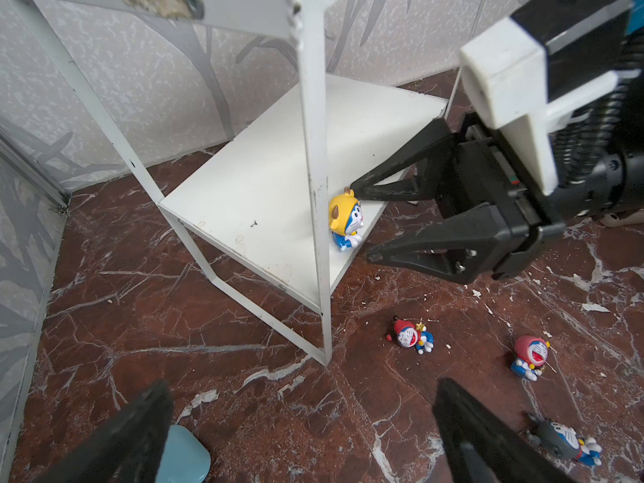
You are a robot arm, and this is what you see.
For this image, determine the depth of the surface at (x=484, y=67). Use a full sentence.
The surface at (x=484, y=67) appears at a camera distance of 12 cm.
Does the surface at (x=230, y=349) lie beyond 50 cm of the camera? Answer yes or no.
no
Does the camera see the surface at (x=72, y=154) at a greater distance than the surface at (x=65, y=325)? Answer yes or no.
yes
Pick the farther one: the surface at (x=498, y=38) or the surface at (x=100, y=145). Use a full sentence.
Measured from the camera, the farther of the surface at (x=498, y=38) and the surface at (x=100, y=145) is the surface at (x=100, y=145).
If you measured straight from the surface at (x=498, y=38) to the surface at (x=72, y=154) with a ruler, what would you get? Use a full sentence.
The real-world distance between the surface at (x=498, y=38) and the surface at (x=72, y=154) is approximately 71 cm.
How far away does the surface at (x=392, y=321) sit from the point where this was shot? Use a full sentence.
The surface at (x=392, y=321) is at a depth of 36 cm.
